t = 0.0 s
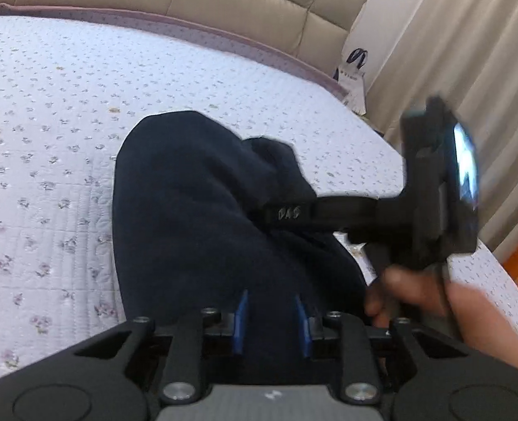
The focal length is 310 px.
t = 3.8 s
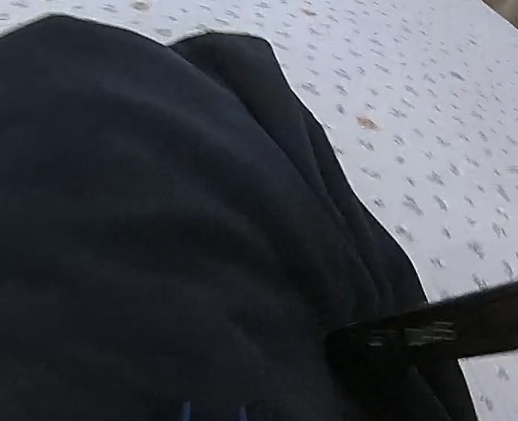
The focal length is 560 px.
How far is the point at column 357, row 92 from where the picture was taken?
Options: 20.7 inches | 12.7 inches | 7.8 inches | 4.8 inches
20.7 inches
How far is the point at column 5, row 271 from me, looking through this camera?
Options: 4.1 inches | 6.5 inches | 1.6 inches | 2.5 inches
6.5 inches
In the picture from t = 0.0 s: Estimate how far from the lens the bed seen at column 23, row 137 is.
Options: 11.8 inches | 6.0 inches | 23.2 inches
11.8 inches
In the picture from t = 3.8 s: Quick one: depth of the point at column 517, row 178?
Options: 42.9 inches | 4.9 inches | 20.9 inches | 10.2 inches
20.9 inches
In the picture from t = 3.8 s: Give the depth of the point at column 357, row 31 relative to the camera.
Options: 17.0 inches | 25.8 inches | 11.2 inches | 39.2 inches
25.8 inches
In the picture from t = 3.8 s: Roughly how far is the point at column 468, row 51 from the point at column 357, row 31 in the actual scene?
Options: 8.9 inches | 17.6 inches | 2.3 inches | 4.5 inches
8.9 inches
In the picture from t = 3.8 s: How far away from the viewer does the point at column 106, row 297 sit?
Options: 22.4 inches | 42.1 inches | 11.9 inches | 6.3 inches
6.3 inches
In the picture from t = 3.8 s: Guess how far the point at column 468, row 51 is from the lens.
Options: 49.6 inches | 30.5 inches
30.5 inches
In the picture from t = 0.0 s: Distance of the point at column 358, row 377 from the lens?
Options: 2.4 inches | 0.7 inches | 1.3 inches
2.4 inches
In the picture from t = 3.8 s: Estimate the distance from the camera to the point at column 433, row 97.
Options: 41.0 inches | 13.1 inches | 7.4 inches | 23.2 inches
23.2 inches
